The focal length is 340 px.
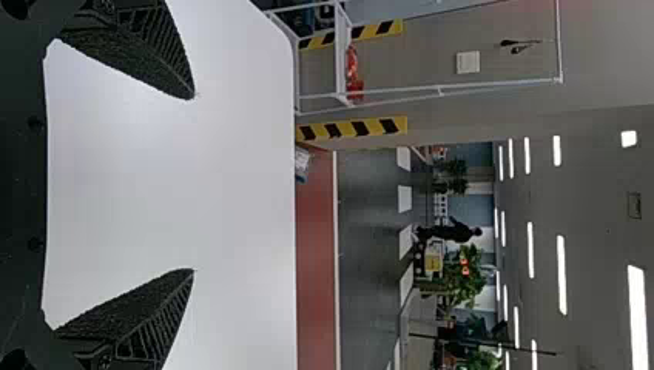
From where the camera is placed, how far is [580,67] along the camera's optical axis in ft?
5.77

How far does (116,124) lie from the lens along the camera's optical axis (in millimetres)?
295

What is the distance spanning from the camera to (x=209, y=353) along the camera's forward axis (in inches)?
15.47

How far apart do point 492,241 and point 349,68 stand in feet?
27.09

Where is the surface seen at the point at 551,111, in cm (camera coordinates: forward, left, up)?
(179.3, -121.5, 39.0)

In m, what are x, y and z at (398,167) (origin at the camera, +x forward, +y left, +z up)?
(6.812, -1.456, 0.334)

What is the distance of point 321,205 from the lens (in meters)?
2.90

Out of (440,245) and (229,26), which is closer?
(229,26)

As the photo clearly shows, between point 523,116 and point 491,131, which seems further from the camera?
point 491,131

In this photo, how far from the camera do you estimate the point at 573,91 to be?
176.3cm

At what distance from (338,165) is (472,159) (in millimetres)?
7109

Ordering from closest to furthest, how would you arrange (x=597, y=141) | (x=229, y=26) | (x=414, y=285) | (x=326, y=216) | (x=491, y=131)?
(x=229, y=26)
(x=491, y=131)
(x=326, y=216)
(x=597, y=141)
(x=414, y=285)

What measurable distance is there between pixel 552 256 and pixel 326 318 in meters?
4.99

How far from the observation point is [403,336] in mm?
6308

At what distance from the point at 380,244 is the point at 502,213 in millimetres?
4819

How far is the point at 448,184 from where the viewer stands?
9.51m

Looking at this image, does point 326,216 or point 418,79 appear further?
point 326,216

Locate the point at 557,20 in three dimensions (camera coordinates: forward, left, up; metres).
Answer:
(1.733, -1.208, 0.855)

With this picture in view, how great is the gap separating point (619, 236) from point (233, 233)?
4.48m

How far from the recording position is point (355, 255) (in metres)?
3.79

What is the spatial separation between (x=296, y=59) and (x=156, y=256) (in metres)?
2.19

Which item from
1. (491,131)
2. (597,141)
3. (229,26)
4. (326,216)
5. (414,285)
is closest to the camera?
(229,26)

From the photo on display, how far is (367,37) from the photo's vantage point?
86.44 inches
